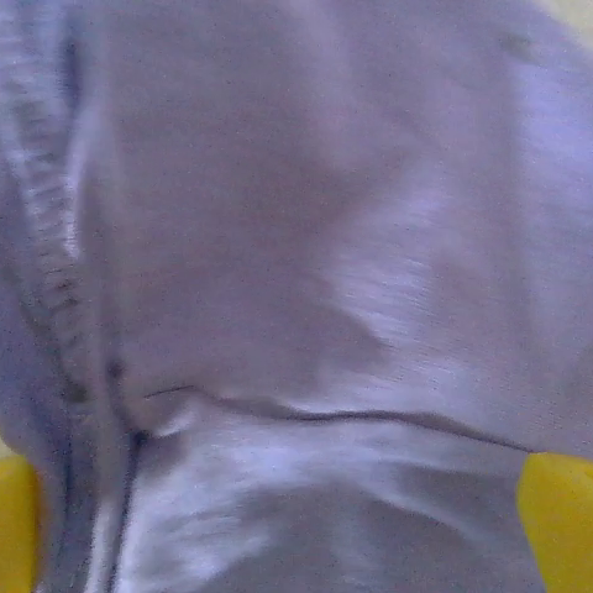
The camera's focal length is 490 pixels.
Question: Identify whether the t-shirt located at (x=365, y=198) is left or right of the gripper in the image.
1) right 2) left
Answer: 1

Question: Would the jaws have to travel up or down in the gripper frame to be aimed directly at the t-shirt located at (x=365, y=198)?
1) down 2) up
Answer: 2

